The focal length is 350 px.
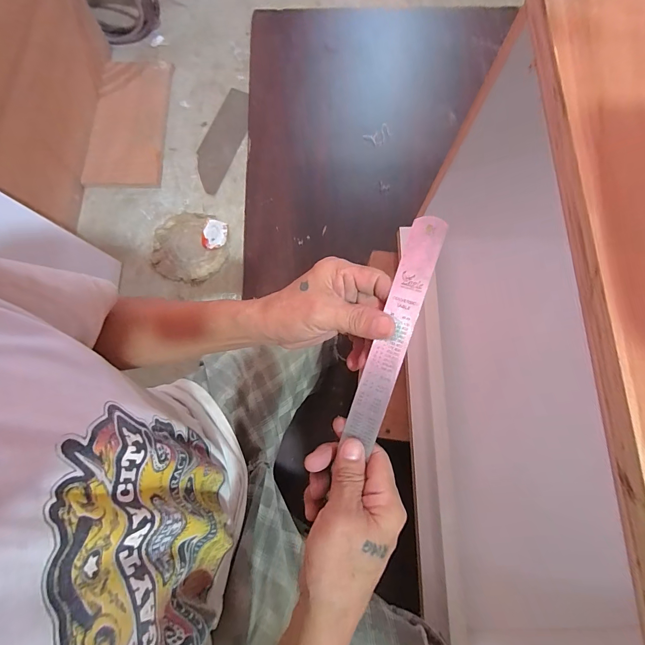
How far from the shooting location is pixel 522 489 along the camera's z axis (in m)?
0.59

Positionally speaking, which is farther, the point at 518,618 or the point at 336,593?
the point at 518,618

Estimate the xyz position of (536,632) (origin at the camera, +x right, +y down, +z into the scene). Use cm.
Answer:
(29.9, 43.6, 47.1)

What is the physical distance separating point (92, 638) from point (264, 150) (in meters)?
1.06

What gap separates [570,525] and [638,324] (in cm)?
50.4

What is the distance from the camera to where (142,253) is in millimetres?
902

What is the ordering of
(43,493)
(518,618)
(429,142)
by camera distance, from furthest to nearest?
(429,142), (518,618), (43,493)

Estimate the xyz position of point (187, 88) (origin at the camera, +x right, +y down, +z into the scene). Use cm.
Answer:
(-41.1, -71.0, 107.2)

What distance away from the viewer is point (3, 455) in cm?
17.0

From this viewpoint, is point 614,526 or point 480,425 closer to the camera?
point 614,526

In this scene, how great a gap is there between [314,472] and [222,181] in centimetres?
90.9

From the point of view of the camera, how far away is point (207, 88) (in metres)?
1.08

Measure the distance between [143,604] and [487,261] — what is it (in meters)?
0.73

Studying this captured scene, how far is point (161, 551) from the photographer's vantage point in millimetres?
260

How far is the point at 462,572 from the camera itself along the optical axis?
0.53 meters

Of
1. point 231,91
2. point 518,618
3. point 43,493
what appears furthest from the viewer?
point 231,91

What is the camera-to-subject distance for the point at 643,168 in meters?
0.23

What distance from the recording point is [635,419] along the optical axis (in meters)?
0.19

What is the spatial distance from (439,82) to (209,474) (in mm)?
1144

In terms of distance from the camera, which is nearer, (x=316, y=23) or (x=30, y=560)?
(x=30, y=560)

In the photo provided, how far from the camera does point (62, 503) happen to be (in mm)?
184

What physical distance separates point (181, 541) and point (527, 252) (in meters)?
0.72

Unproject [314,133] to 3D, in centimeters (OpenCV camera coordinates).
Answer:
(-2.3, -54.6, 101.7)
